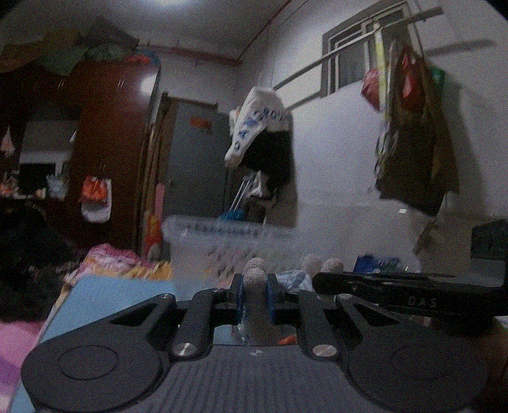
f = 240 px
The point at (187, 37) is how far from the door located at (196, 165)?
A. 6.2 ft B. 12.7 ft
A.

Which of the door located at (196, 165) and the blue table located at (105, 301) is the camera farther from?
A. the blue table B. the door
B.

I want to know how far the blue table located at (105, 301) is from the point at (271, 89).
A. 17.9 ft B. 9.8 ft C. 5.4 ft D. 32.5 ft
C.

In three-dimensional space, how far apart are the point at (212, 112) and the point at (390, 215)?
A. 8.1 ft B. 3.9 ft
A.

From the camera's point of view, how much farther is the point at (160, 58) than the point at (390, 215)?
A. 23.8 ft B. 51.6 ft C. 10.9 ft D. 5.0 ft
D.

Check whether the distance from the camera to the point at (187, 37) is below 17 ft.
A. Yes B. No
A.

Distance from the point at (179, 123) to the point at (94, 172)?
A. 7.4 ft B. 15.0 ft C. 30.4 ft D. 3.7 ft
D.

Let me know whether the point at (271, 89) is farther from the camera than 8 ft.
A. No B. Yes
A.

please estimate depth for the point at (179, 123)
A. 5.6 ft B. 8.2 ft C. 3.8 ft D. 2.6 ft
B.

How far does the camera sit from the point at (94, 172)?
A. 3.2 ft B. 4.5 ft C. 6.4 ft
C.

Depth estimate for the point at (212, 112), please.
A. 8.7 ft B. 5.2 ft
A.

